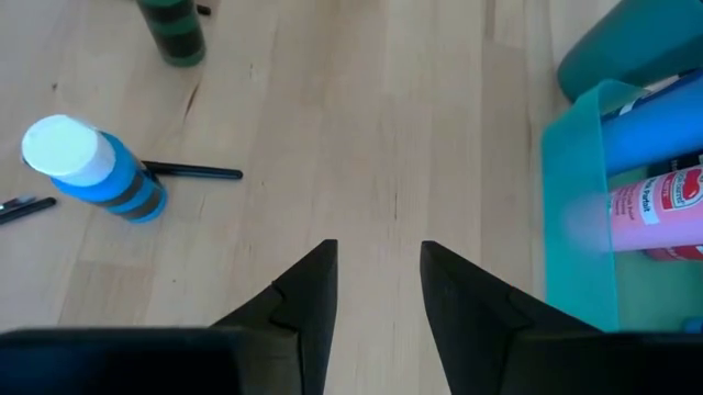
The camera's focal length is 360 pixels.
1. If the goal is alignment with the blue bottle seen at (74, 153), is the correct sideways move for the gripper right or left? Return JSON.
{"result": "left"}
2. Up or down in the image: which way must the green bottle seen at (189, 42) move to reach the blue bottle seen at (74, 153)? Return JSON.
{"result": "down"}
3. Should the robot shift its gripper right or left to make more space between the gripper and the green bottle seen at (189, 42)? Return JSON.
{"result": "right"}
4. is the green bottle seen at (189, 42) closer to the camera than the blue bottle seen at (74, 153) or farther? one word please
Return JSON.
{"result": "farther"}
